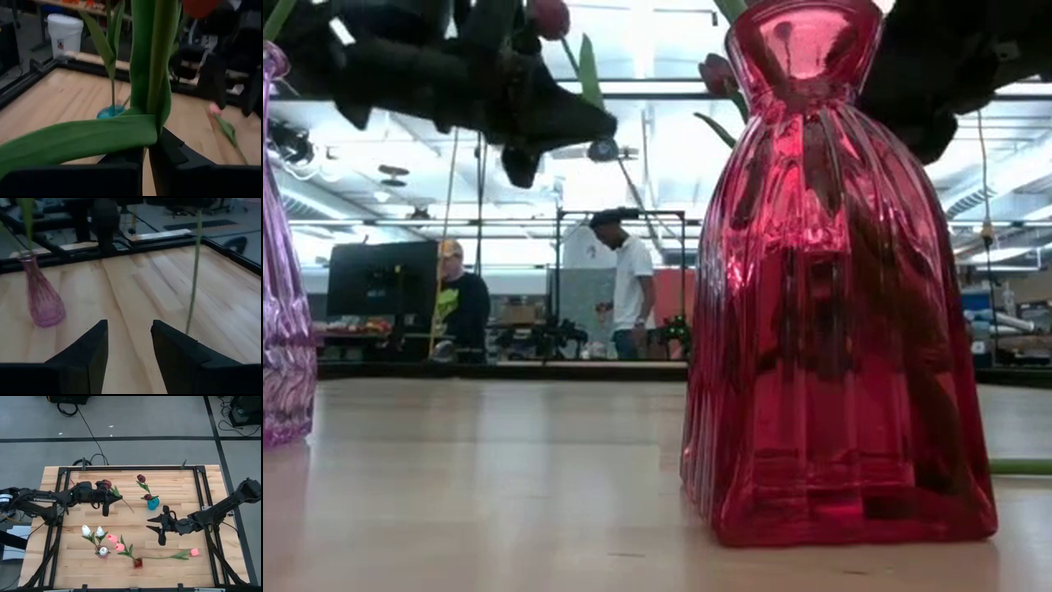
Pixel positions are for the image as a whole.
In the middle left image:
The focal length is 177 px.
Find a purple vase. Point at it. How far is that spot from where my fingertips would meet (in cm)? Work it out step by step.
Where the fingertips would meet: pixel (132, 327), depth ≈ 10.9 cm
Purple vase: pixel (43, 298), depth ≈ 33.0 cm
Forward = object depth - fingertip depth = 33.0 - 10.9 = 22.1 cm
Right of the fingertips ≈ -14.6 cm
Down from the fingertips ≈ -1.4 cm
Straight-line distance = sqrt(forward^2 + right^2 + down^2) = sqrt(22.1^2 + (-14.6)^2 + (-1.4)^2) = 26.5 cm
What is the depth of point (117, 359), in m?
0.289
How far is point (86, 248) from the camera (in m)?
0.621
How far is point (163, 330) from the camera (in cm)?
8.8
